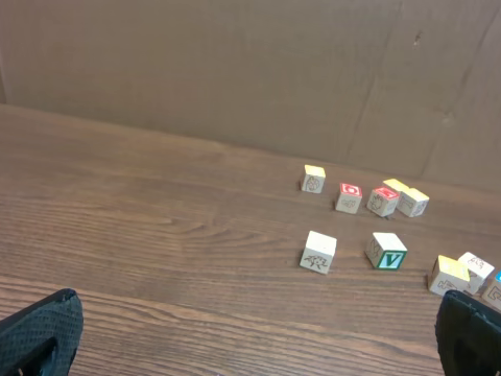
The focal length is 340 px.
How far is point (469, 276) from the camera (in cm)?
36.4
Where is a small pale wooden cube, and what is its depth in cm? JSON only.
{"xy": [321, 243], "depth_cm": 35.5}
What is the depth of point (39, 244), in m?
0.327
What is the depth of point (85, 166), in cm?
46.6
